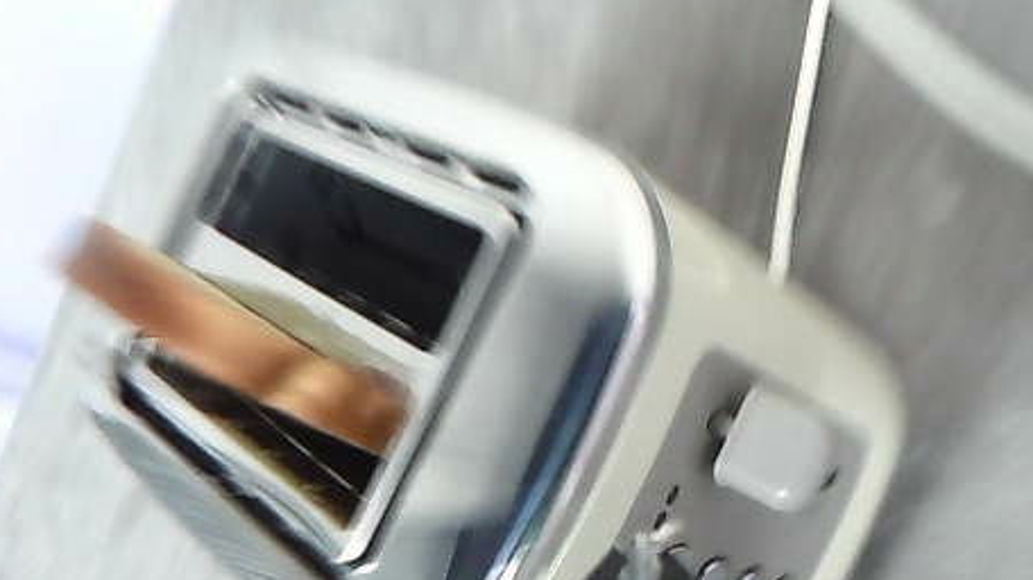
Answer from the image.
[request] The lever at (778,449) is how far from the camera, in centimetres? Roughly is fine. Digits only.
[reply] 25
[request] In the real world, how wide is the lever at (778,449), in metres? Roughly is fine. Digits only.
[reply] 0.03
